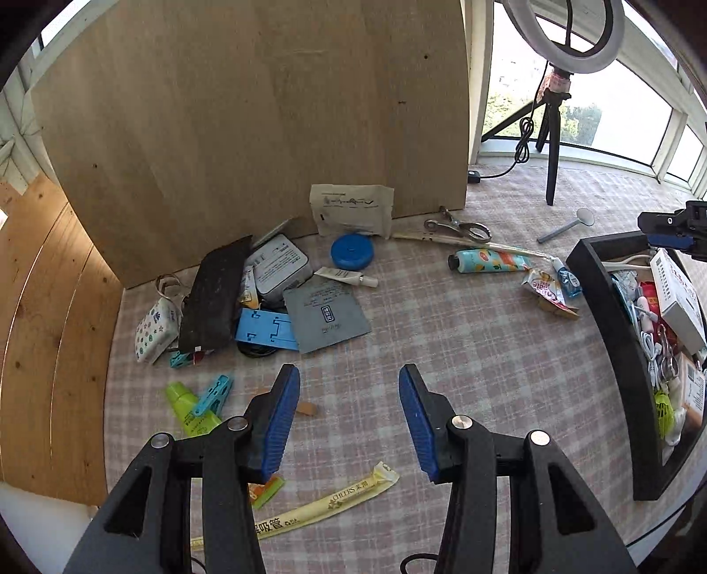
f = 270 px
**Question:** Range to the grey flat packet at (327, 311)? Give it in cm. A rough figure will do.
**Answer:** 27 cm

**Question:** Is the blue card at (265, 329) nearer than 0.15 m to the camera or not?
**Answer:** nope

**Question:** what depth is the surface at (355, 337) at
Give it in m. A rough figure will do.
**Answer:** 0.26 m

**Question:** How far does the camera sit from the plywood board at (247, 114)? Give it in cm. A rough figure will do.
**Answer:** 21 cm

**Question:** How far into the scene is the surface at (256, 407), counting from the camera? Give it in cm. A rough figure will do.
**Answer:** 8 cm

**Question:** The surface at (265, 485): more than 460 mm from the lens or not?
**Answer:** nope

